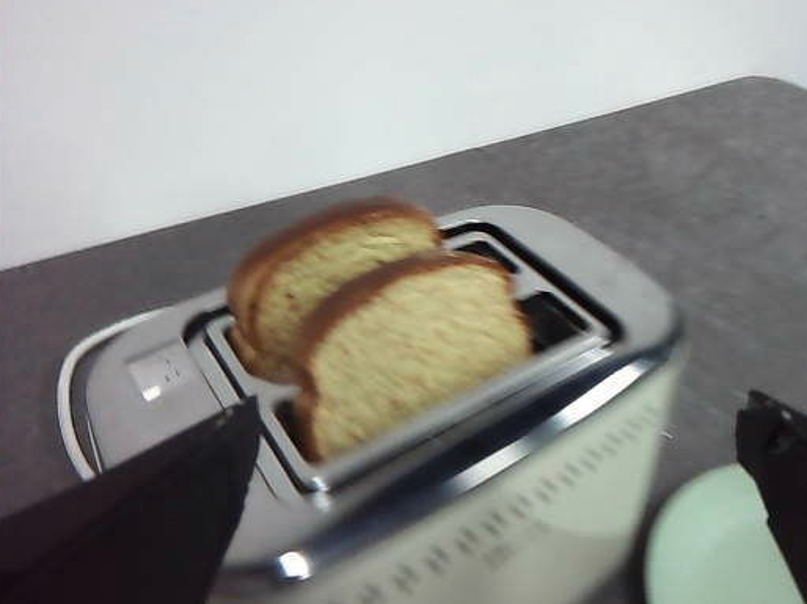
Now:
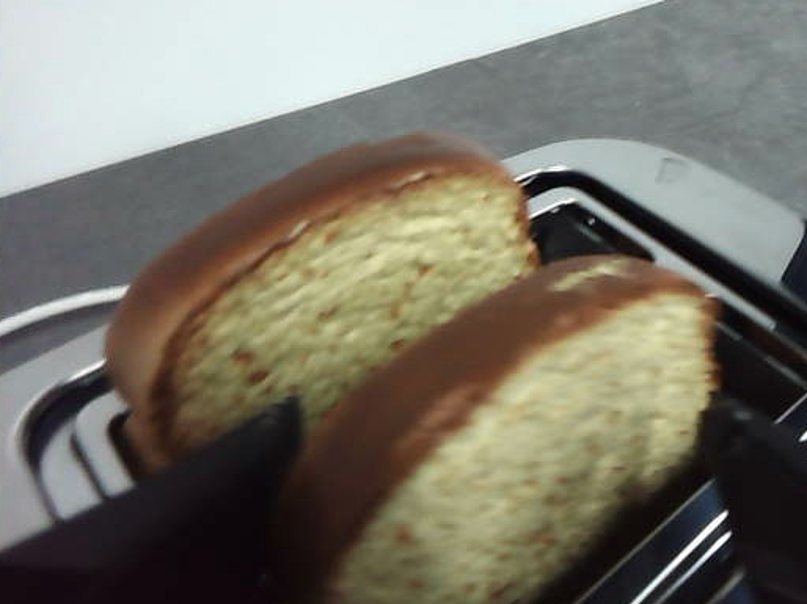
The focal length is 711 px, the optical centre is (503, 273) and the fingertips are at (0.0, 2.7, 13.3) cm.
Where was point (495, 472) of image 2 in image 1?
[388, 334]
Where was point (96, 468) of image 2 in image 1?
[218, 347]
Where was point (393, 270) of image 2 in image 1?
[364, 261]
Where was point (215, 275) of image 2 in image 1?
[279, 253]
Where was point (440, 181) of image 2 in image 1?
[389, 218]
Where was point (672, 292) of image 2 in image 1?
[482, 265]
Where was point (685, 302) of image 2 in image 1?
[492, 272]
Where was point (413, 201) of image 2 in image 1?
[375, 227]
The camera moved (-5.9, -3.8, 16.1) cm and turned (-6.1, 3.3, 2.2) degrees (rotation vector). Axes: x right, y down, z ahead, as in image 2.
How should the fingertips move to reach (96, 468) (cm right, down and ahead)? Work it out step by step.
Same point in image 1: (218, 347)
Lens distortion: small
Without the rotation = (218, 347) rotated by (6.1, -3.3, -2.2) degrees = (173, 284)
Parallax in y = 284 − 468 = -184 px
Pixels from centre = 284 − 273 = 11 px
Depth = (focal length × move down − pixels from centre × move ahead) / parallax = (711 × (-3.8) − 11 × 16.1) / (-184) = (-2701.8 − 177.1) / (-184) = -2878.9 / (-184) = 15.6 cm
Right of the camera = (x − centre x) × depth / focal length = (96 − 503) × 15.6 / 711 = -8.9 cm
Down from the camera = (y − centre y) × depth / focal length = (468 − 273) × 15.6 / 711 = 4.3 cm
From the fingertips = (right, down, depth) − fingertips = (-8.9, 4.3, 15.6) − (0.0, 2.7, 13.3) = (-8.9, 1.6, 2.3) cm
Would closing now pinch that exact spot? no
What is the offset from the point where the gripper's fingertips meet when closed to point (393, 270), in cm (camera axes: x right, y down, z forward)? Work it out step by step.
Same point in image 1: (364, 261)
Lens distortion: small
Without the rotation = (364, 261) rotated by (6.1, -3.3, -2.2) degrees = (318, 190)
Parallax in y = 190 − 270 = -80 px
Pixels from centre = 190 − 273 = -83 px
Depth = (focal length × move down − pixels from centre × move ahead) / parallax = (711 × (-3.8) − (-83) × 16.1) / (-80) = (-2701.8 − (-1336.3)) / (-80) = -1365.5 / (-80) = 17.1 cm
Right of the camera = (x − centre x) × depth / focal length = (393 − 503) × 17.1 / 711 = -2.6 cm
Down from the camera = (y − centre y) × depth / focal length = (270 − 273) × 17.1 / 711 = -0.1 cm
From the fingertips = (right, down, depth) − fingertips = (-2.6, -0.1, 17.1) − (0.0, 2.7, 13.3) = (-2.6, -2.8, 3.8) cm
Would closing now pinch that exact spot? no
